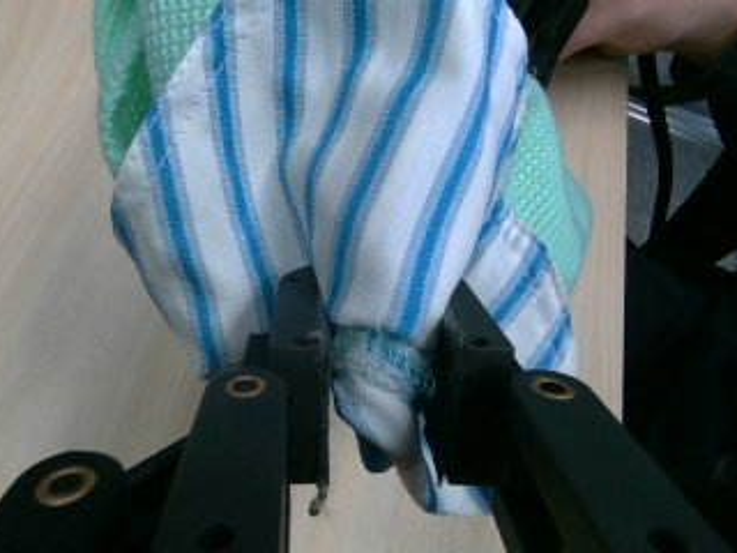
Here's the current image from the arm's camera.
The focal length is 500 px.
> How much distance separates the camera from the point at (487, 70)?
~8.6 cm
> What is the depth value of the point at (19, 185)?
~21.5 cm
> What depth would a depth sensor at the camera report for the point at (201, 61)?
~8.7 cm
> How far does the point at (360, 300) sit from the point at (705, 397)?
~35.2 cm
